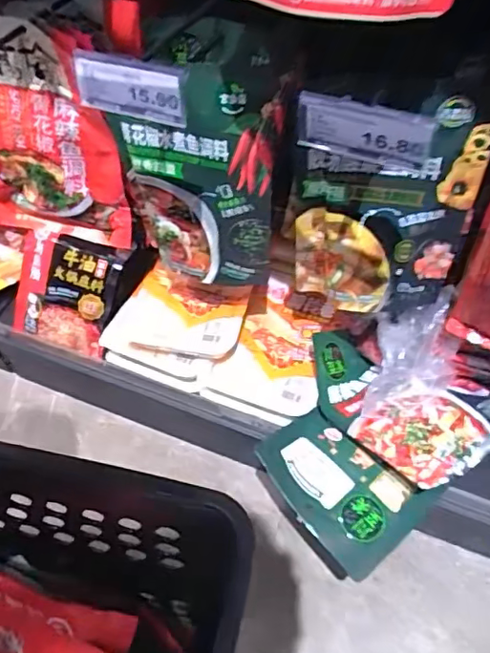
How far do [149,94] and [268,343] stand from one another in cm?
39.4

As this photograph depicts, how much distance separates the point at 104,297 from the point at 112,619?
0.45m

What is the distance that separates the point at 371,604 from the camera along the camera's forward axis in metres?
0.76

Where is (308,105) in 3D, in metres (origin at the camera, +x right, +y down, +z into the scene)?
(0.048, -0.167, 0.426)

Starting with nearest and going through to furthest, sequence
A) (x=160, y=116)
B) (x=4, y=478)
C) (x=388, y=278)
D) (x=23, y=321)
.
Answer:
(x=4, y=478)
(x=160, y=116)
(x=388, y=278)
(x=23, y=321)

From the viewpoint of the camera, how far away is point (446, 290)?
660 mm

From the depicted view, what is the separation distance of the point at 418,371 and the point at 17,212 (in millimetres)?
583

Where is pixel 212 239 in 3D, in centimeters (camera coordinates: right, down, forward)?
(-3.7, -10.0, 64.6)

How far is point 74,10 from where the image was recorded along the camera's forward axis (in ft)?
2.18

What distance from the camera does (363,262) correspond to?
2.054 feet

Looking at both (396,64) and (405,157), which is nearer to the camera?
(405,157)

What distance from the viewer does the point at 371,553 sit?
0.63 meters

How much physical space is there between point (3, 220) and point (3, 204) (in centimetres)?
3.1

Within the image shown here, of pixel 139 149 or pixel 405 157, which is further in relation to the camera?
pixel 139 149

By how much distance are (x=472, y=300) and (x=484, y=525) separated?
0.30m

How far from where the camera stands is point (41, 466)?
0.36 metres

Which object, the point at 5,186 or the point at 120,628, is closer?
the point at 120,628

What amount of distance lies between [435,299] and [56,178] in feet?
1.64

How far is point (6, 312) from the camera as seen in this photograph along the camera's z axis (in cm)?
86.5

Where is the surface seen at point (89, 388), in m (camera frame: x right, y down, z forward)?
(-0.245, 0.097, 0.892)

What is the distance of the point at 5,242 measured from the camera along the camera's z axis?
0.91 meters

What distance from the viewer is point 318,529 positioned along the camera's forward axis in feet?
2.11

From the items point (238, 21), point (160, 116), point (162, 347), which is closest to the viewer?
point (160, 116)
